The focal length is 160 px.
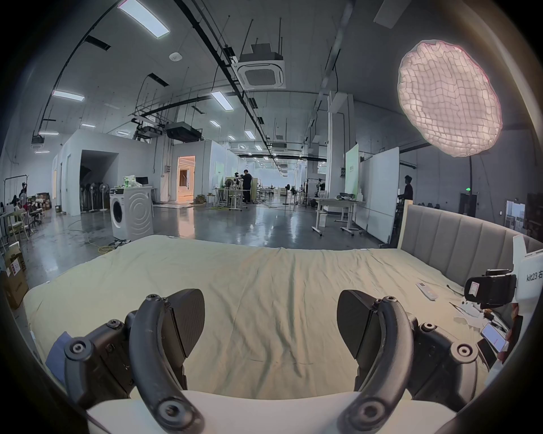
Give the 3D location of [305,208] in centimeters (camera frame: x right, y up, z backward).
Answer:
(139.9, 37.3, -666.2)

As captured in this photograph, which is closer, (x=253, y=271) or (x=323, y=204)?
(x=253, y=271)

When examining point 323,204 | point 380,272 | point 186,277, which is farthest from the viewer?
point 323,204

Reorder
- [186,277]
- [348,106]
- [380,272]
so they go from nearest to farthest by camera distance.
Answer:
[186,277] → [380,272] → [348,106]

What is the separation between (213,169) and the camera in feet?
22.020

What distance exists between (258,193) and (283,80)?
195.60 inches

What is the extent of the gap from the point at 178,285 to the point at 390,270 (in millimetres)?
1010

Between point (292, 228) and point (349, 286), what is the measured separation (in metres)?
3.031

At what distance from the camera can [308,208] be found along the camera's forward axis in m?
6.684

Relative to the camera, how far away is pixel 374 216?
2974 millimetres

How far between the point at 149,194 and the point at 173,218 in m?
1.942

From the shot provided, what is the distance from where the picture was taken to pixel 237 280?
0.614 meters

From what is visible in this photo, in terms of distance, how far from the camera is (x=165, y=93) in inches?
164.58

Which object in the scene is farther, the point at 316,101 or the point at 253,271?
the point at 316,101

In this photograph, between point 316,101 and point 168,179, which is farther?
point 168,179

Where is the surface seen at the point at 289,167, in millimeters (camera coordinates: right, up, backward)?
(826, 2294, -7113)

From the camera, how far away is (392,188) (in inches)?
91.58

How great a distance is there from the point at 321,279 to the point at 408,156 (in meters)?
9.697

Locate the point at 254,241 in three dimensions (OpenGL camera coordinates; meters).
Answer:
(-0.286, -0.407, -2.681)

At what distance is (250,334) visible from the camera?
0.349 meters

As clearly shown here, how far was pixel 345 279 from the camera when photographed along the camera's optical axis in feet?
2.100

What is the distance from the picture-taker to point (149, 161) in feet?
19.168

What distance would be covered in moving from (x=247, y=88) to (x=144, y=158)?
5.797 metres
